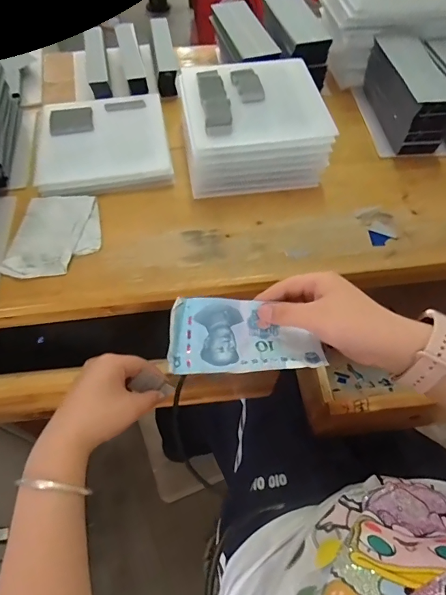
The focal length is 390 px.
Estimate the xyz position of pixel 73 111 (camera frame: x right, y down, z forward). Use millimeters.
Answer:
(-200, -249, 518)

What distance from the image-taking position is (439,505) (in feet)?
1.16

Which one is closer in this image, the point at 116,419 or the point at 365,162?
the point at 116,419

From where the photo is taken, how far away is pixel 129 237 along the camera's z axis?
1.430 ft

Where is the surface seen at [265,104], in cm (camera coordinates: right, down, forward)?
(5.0, -22.6, 45.2)

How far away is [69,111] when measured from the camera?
518 mm

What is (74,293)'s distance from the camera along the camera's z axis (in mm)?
409

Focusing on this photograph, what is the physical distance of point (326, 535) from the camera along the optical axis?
1.166ft

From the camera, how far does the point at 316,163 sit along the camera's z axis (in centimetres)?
45.6

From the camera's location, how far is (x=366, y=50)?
55.8 cm

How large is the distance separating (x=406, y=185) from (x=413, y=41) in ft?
0.65

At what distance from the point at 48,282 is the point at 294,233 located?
276mm

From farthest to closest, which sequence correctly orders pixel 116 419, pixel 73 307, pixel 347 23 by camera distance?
pixel 347 23
pixel 73 307
pixel 116 419

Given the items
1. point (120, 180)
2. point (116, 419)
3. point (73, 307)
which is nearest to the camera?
point (116, 419)

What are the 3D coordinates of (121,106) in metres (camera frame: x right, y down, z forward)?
(-0.139, -0.261, 0.530)

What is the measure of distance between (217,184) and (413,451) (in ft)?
1.58

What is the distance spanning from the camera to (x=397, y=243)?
43.8 centimetres

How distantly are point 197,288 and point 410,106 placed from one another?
340mm

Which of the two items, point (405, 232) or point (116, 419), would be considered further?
point (405, 232)

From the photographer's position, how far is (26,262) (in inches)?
16.16

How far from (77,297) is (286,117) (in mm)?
306

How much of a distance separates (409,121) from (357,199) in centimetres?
11.4
